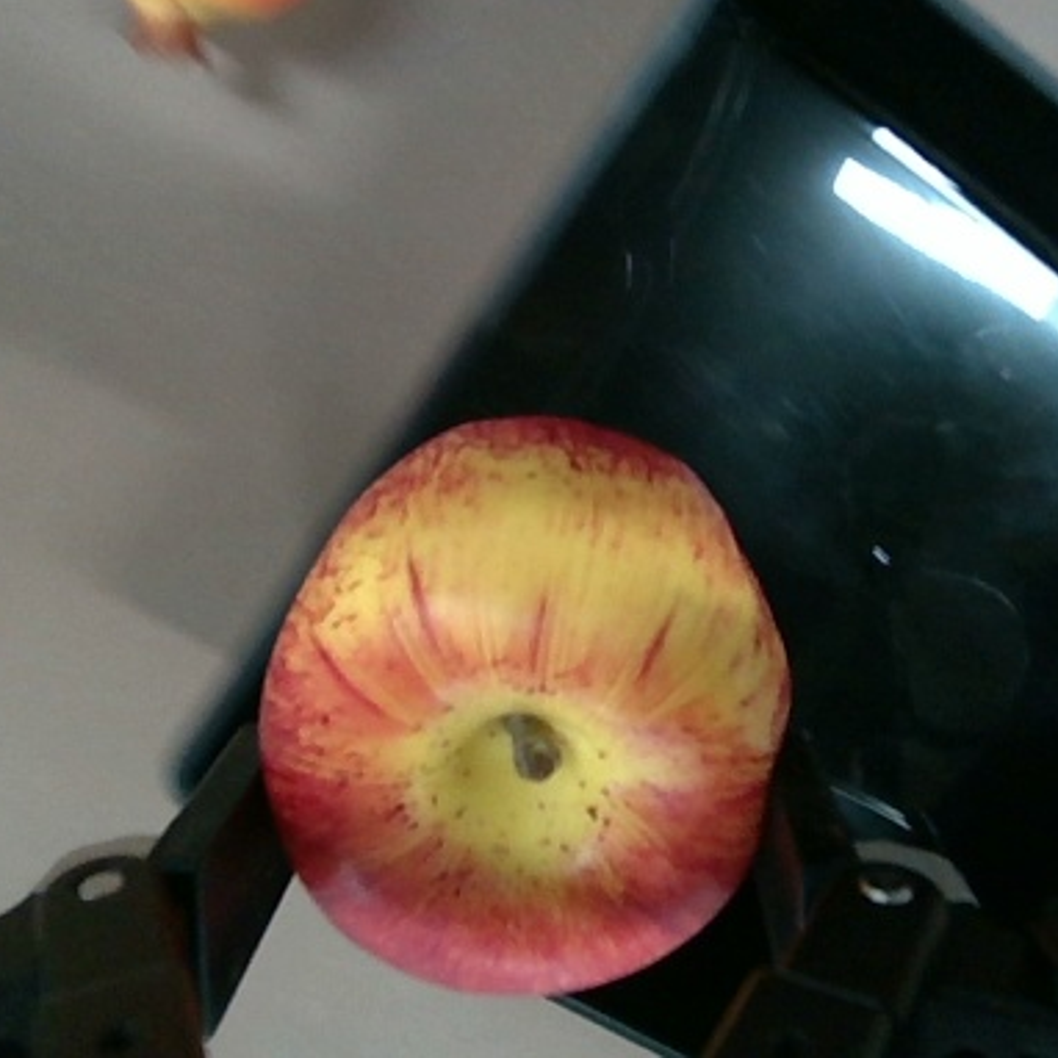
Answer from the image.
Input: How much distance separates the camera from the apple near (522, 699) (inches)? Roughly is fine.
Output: Estimated at 5 in.
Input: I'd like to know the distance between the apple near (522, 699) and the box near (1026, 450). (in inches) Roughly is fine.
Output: About 10 in apart.
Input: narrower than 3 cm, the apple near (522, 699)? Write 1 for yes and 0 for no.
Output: 0
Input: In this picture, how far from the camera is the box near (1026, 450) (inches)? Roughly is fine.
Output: 13 in or so.
